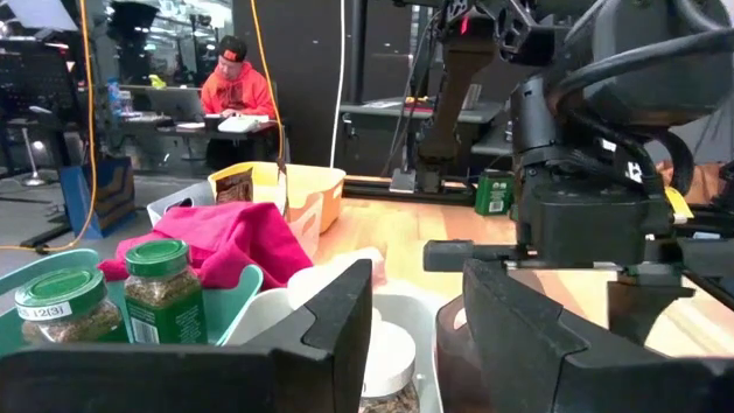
- How far away from the viewer does the point at x=16, y=103 sit?
A: 2.16 m
B: 4.01 m
C: 13.75 m
D: 7.42 m
- A
- What's the camera's distance to the point at x=676, y=291?
A: 0.21 m
B: 0.14 m
- A
- How far back from the lens is the point at x=294, y=15?
A: 3.15 m
B: 2.25 m
C: 6.19 m
D: 4.42 m
- A
- am i right that the point at x=434, y=176 is further from camera than the point at x=102, y=200
A: Yes
B: No
- B
- What's the distance to the point at x=295, y=92 from the camera position?
A: 3.33 m
B: 1.85 m
- A
